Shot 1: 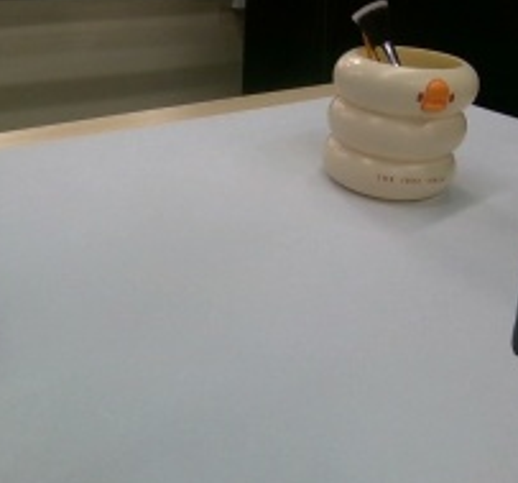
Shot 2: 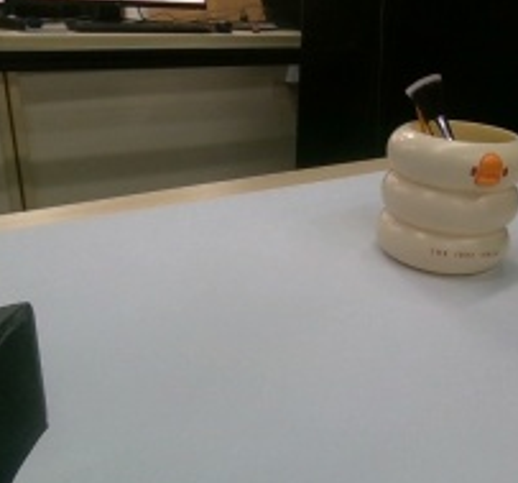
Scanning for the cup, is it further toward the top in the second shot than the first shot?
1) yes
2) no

2) no

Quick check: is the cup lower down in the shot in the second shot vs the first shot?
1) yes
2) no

1) yes

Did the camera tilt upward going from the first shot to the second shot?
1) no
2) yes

2) yes

